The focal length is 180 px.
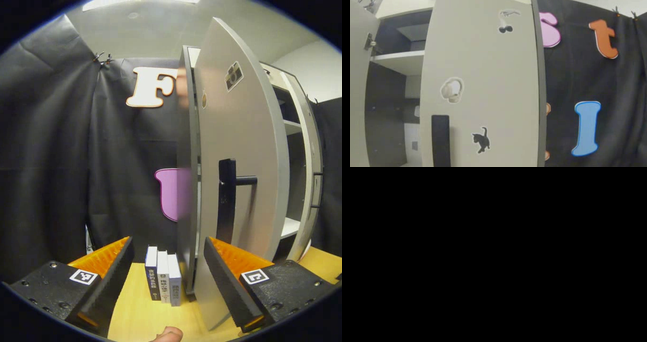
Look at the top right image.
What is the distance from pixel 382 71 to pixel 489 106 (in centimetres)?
43.6

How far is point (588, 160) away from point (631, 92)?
52.8 centimetres

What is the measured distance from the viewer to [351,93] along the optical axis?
1.098 feet

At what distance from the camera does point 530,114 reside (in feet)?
1.24

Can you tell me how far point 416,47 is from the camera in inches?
28.18

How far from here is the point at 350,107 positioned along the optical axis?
0.33 metres

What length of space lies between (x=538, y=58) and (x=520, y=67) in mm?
61

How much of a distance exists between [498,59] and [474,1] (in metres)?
0.17

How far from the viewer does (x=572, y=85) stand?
2.685ft

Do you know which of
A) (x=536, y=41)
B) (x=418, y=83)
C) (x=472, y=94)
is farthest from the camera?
(x=418, y=83)

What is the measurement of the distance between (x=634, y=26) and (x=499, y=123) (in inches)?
49.57

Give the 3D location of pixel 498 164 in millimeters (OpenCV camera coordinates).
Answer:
(1, 192, 327)

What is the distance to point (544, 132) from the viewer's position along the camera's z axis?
0.38 meters

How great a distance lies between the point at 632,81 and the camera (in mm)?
818

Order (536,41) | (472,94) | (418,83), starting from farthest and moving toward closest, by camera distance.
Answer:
(418,83)
(536,41)
(472,94)

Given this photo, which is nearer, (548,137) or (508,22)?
(508,22)

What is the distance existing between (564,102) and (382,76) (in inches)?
31.91

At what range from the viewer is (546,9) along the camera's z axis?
0.88 metres

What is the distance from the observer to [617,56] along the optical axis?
2.813ft

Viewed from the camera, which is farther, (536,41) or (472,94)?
(536,41)

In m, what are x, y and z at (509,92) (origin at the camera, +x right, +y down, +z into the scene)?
(0.024, 0.022, 0.369)

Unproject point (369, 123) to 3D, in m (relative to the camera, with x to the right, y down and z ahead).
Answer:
(-0.408, 0.128, 0.420)

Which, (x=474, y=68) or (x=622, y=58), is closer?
(x=474, y=68)
